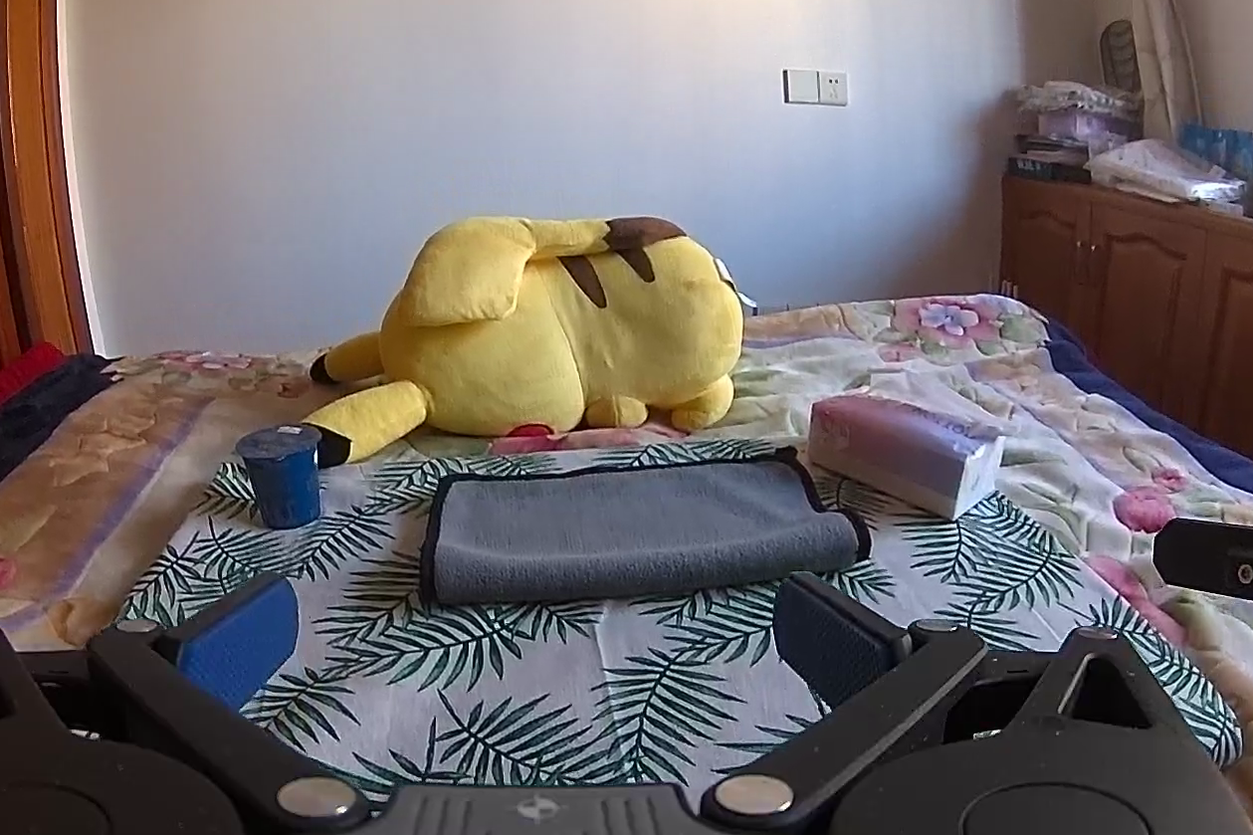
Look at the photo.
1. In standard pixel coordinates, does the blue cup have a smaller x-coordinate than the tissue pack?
yes
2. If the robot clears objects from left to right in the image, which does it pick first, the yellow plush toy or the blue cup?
the blue cup
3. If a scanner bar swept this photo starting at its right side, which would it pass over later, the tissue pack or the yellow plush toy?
the yellow plush toy
